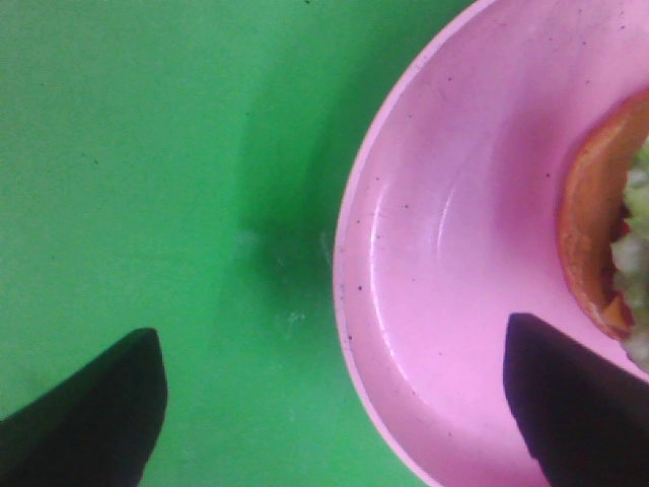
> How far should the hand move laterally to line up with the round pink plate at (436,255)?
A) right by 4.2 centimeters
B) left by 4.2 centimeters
A) right by 4.2 centimeters
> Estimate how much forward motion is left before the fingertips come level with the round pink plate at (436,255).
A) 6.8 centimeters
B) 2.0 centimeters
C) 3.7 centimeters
A) 6.8 centimeters
